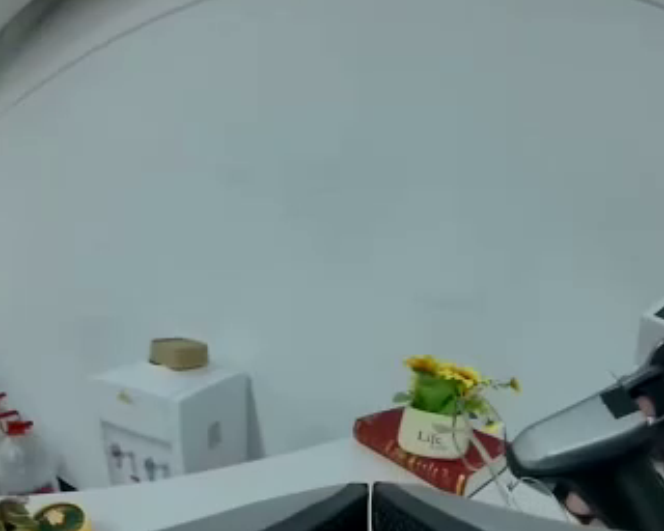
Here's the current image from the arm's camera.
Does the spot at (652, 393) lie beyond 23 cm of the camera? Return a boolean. false
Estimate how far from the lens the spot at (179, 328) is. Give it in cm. 94.3 cm
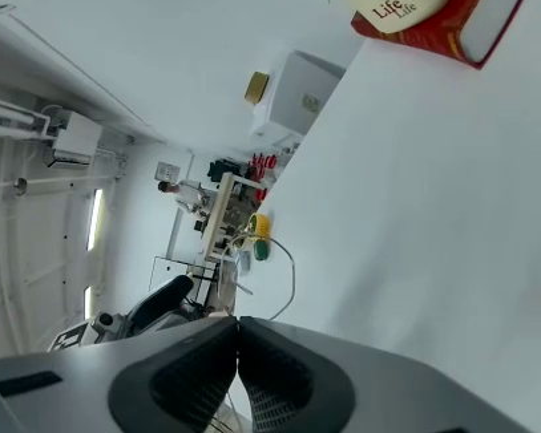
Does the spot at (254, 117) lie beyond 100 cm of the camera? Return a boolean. false
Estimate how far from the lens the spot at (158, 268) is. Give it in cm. 462.1 cm
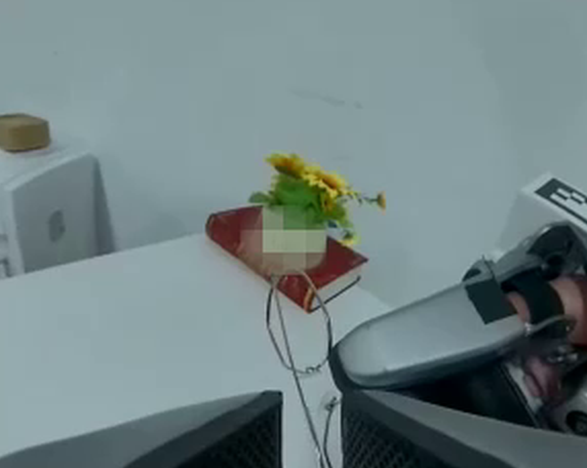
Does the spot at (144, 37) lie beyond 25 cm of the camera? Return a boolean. true
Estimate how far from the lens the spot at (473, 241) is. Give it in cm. 77.4 cm
